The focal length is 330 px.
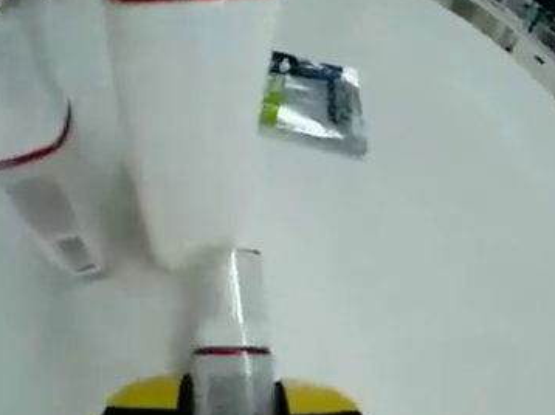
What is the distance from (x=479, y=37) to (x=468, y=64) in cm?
37.3

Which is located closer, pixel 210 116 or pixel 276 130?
pixel 210 116

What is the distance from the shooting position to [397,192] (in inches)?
7.95

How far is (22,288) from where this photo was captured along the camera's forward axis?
0.117 metres

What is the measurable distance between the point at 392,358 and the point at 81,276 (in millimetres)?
153

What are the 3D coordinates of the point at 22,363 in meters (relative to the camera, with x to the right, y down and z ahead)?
(-0.110, 0.067, 0.097)

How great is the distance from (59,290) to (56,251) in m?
0.035

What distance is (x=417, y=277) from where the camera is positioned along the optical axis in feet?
0.545

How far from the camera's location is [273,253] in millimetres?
157

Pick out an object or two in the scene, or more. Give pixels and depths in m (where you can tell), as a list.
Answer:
- white counter [489,270]: 0.181 m
- red-banded bottle [194,67]: 0.064 m
- clear tube [30,138]
- small clear bottle [233,380]

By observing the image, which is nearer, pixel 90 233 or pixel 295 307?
pixel 90 233

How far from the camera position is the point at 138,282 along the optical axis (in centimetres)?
13.4

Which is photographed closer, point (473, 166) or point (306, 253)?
point (306, 253)

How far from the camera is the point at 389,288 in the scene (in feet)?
0.519

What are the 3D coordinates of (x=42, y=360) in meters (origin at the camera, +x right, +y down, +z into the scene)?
(-0.100, 0.065, 0.101)

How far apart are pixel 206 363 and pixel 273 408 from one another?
0.027m

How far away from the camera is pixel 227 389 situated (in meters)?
0.090

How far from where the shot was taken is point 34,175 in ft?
0.239
